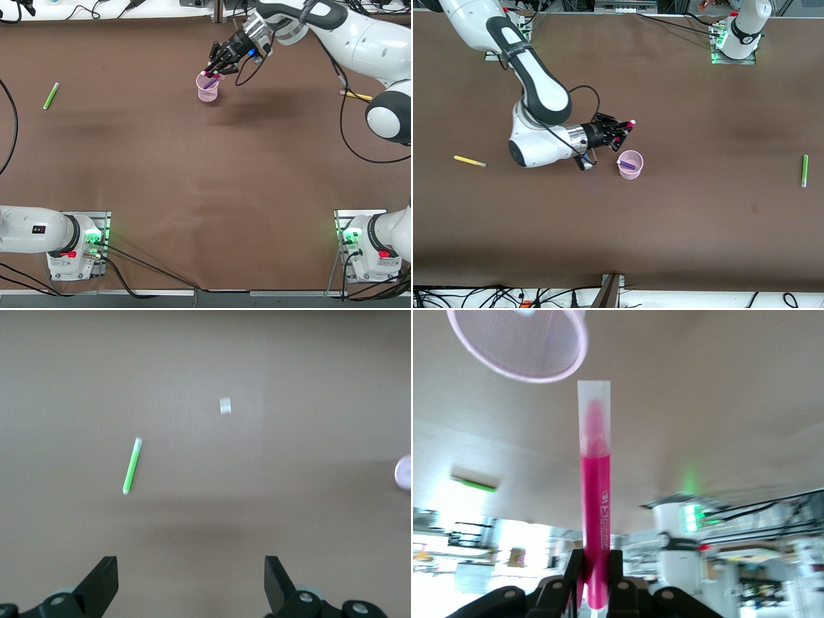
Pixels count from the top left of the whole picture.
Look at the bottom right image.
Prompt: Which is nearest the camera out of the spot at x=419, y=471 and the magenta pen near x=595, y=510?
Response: Going with the magenta pen near x=595, y=510.

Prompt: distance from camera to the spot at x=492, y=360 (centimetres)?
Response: Roughly 20.8 centimetres from the viewpoint.

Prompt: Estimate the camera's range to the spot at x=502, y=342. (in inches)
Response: Approximately 8.4 inches.

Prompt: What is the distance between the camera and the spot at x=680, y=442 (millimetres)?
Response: I'd say 495 millimetres.

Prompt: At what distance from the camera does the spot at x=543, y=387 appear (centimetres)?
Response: 37.1 centimetres, roughly.

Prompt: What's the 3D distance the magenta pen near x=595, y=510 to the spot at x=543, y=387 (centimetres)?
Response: Best guess: 28.7 centimetres.

